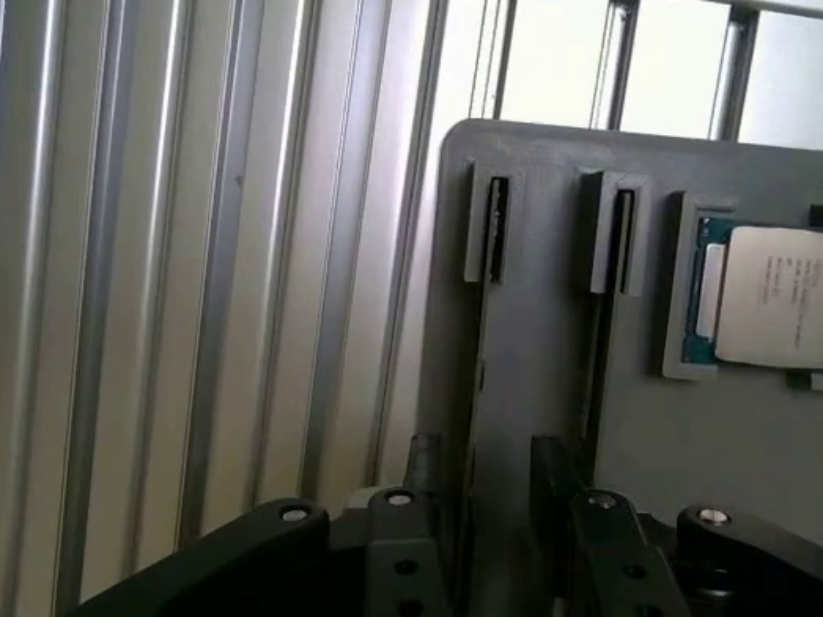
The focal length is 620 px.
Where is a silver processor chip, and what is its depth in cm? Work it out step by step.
Position in the image: (786, 276)
Edge pixels: (774, 365), (791, 229)
Size in pixels = sqrt((791 - 774)**2 + (365 - 229)**2) = 137 px
Actual size ~ 4.2 cm
Distance from the camera = focal length * actual size / size in pixels = 620 * 4.2 / 137 = 19.0 cm
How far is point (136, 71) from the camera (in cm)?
20.2
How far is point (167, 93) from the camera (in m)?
0.202
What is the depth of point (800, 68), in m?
0.203
